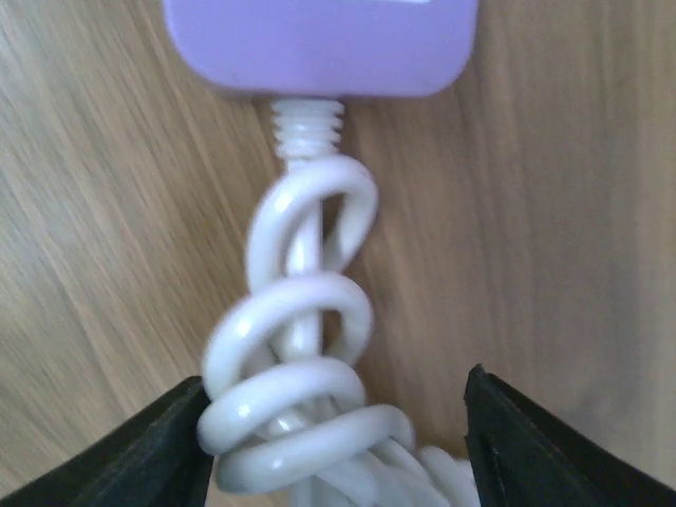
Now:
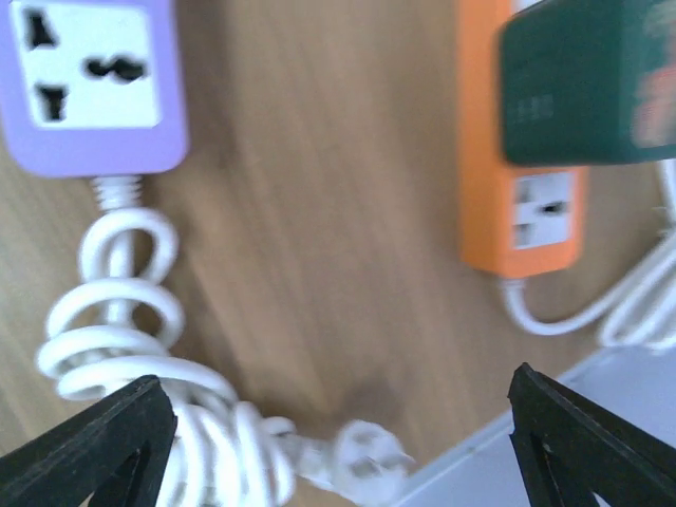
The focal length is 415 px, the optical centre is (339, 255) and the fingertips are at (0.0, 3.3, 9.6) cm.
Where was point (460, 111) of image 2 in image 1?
out of view
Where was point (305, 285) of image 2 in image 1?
[531, 290]
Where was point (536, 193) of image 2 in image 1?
out of view
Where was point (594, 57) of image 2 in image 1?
out of view
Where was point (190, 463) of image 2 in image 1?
out of view
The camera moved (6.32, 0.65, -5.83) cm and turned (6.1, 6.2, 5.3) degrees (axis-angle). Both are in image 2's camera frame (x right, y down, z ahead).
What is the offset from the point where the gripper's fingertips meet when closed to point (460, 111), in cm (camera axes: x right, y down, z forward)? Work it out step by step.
Match in image 1: out of view, so can't triangulate
Depth ~ 19.5 cm
Right of the camera = (x - centre x) * depth / focal length = (460 - 339) * 19.5 / 415 = 5.7 cm
Down from the camera = (y - centre y) * depth / focal length = (111 - 255) * 19.5 / 415 = -6.8 cm
From the fingertips = (right, down, depth) - fingertips = (5.7, -6.8, 19.5) - (0.0, 3.3, 9.6) = (5.7, -10.1, 9.9) cm
Between the fingers? no
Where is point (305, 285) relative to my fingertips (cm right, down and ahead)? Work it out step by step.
Match in image 1: (531, 290)
Lens distortion: small
With the camera's turn undone = (531, 290) rotated by (-6.1, -6.2, -5.3) degrees = (485, 317)
Shift in x = 485 - 305 = 180 px
Pixels from centre = 485 - 339 = 146 px
Depth = (focal length * move right - pixels from centre * move ahead) / shift = (415 * 6.32 - 146 * (-5.83)) / 180 = (2622.8 - (-851.18)) / 180 = 3473.98 / 180 = 19.3 cm
Right of the camera = (x - centre x) * depth / focal length = (305 - 339) * 19.3 / 415 = -1.6 cm
Down from the camera = (y - centre y) * depth / focal length = (285 - 255) * 19.3 / 415 = 1.4 cm
From the fingertips = (right, down, depth) - fingertips = (-1.6, 1.4, 19.3) - (0.0, 3.3, 9.6) = (-1.6, -1.9, 9.7) cm
Between the fingers? no
